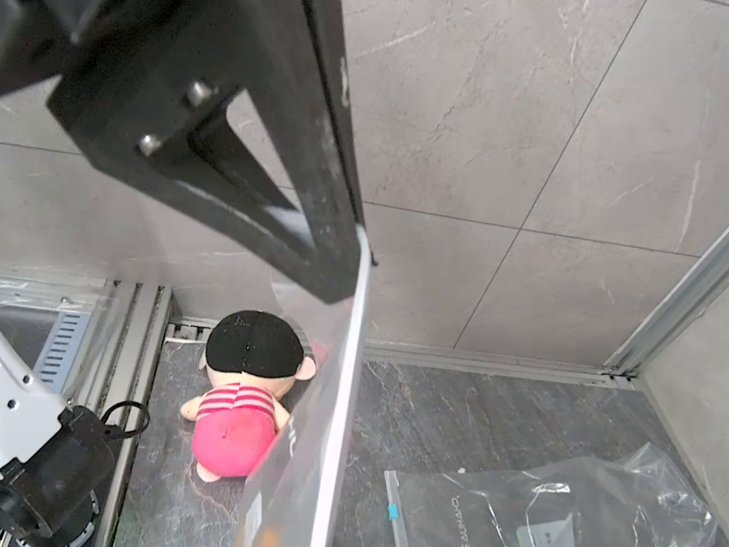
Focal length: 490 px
1. Tell me the distance between the camera and the spot at pixel <5, 540>.
A) 38.0 cm
B) 57.5 cm
C) 87.0 cm
A) 38.0 cm
2. The spot at pixel <106, 356> — depth?
A) 38.9 cm
B) 55.6 cm
C) 27.2 cm
B) 55.6 cm
3. Please tell me whether the spot at pixel <265, 46> or the spot at pixel <685, 501> is farther from the camera.
A) the spot at pixel <265, 46>
B) the spot at pixel <685, 501>
B) the spot at pixel <685, 501>
4. So how far away from us is the spot at pixel <667, 31> in this picture?
A) 53.3 cm
B) 114.1 cm
A) 53.3 cm
5. How far back from the spot at pixel <331, 164> is the spot at pixel <696, 48> along the optical axis?
A) 42.4 cm
B) 90.4 cm
C) 192.8 cm
D) 19.9 cm
A) 42.4 cm
6. How far apart, point to point, are the spot at pixel <106, 356> and the spot at pixel <696, 48>?
A) 70.7 cm
B) 100.0 cm
A) 70.7 cm
7. Based on this photo, what's the distance between the spot at pixel <331, 164> and the spot at pixel <685, 501>?
A) 26.2 cm
B) 38.6 cm
C) 56.8 cm
D) 83.5 cm
C) 56.8 cm
